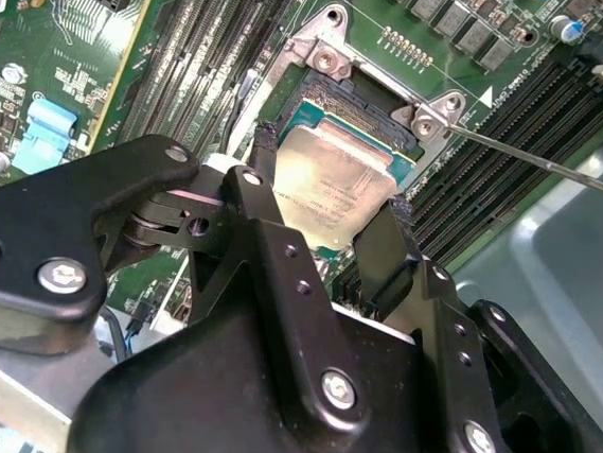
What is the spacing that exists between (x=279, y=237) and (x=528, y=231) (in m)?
0.146

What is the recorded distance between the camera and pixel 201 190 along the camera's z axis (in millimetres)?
105

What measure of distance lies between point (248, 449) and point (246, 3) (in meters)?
0.136

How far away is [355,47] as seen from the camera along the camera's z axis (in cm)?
14.9

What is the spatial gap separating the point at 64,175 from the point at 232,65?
0.301 feet

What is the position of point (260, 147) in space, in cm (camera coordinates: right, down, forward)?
(-1.3, -2.5, 13.1)

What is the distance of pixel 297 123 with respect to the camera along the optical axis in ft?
0.441

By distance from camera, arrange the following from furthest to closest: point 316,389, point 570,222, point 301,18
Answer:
1. point 570,222
2. point 301,18
3. point 316,389

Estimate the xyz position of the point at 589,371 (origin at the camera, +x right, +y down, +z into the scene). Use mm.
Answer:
(94, 48, 140)

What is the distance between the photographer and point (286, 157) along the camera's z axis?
139 millimetres

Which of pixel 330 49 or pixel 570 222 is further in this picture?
pixel 570 222

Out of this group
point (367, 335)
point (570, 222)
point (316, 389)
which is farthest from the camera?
point (570, 222)

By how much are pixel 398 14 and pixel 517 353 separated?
112 mm

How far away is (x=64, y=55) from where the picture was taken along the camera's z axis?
0.153 metres

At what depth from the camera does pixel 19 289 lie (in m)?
0.055

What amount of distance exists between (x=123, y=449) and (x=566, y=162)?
18.8 cm

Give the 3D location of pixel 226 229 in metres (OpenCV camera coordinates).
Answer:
(-0.019, 0.001, 0.108)

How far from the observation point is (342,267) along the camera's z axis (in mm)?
211

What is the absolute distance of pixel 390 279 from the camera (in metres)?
0.132

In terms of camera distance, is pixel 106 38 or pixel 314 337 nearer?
pixel 314 337

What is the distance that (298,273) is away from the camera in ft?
0.265

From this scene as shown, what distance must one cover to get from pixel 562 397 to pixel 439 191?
101 mm

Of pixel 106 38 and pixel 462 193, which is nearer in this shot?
pixel 106 38
